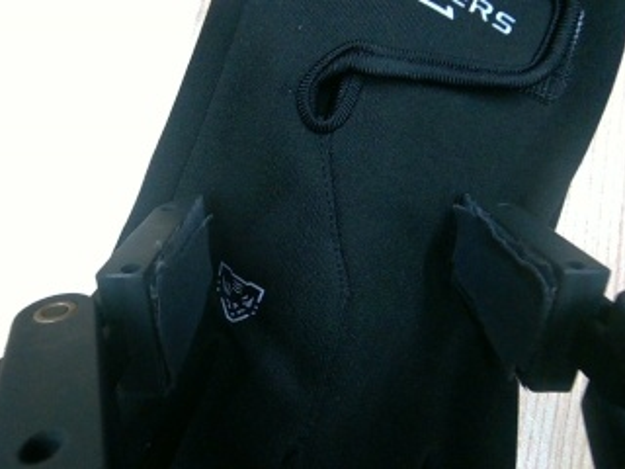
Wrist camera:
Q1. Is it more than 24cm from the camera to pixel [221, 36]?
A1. no

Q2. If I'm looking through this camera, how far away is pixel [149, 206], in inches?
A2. 3.9in

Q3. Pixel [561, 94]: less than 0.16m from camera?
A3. yes

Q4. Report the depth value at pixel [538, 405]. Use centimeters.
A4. 10.7cm

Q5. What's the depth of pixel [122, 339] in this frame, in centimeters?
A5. 6.7cm

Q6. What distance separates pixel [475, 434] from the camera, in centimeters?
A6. 9.7cm

